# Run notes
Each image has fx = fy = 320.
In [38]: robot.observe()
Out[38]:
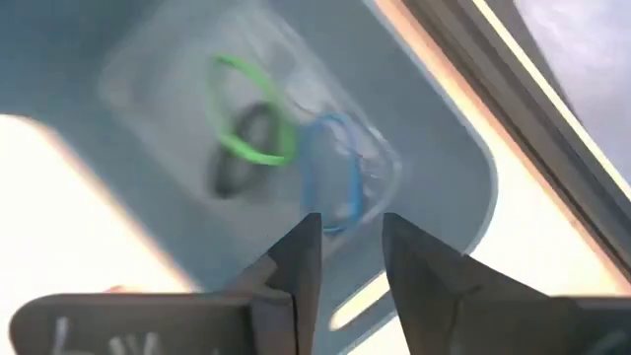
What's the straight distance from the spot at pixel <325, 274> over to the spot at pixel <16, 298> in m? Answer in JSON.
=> {"answer_m": 0.208}
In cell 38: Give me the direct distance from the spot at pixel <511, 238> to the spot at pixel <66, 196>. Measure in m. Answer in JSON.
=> {"answer_m": 0.287}
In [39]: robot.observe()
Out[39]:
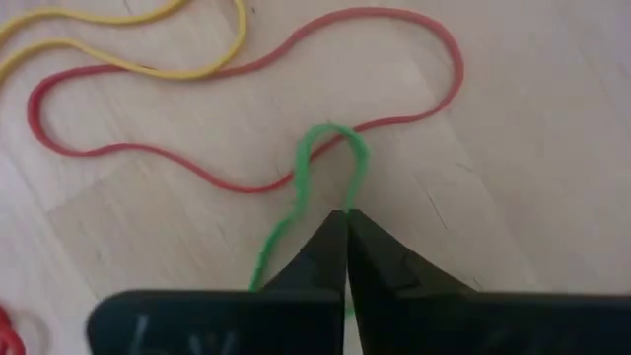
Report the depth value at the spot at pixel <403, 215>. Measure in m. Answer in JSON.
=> {"answer_m": 0.101}
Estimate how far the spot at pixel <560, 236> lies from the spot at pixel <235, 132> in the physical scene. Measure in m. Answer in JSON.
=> {"answer_m": 0.107}
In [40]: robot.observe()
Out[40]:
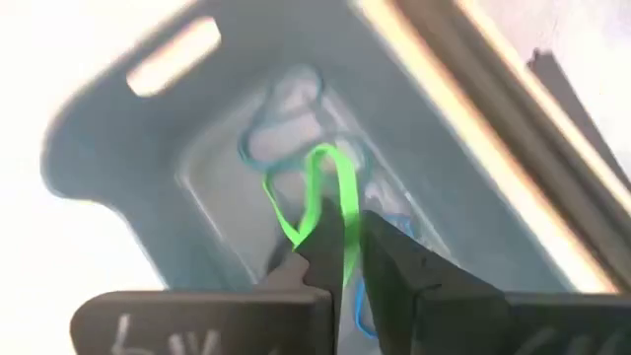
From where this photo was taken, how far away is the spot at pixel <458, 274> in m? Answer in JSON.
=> {"answer_m": 0.064}
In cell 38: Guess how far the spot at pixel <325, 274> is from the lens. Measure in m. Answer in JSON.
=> {"answer_m": 0.182}
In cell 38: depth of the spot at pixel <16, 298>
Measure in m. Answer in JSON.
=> {"answer_m": 0.211}
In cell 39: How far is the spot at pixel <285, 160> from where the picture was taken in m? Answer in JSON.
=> {"answer_m": 0.103}
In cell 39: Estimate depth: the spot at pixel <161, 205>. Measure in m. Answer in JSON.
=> {"answer_m": 0.107}
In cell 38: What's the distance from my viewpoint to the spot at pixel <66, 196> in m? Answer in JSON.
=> {"answer_m": 0.204}
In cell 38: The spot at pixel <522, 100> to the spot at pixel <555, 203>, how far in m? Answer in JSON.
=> {"answer_m": 0.070}
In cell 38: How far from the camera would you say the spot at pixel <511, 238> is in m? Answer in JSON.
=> {"answer_m": 0.202}
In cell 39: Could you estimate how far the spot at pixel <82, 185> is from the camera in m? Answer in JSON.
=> {"answer_m": 0.108}
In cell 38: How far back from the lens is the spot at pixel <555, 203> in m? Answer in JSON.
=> {"answer_m": 0.199}
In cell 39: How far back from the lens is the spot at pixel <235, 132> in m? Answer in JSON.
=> {"answer_m": 0.103}
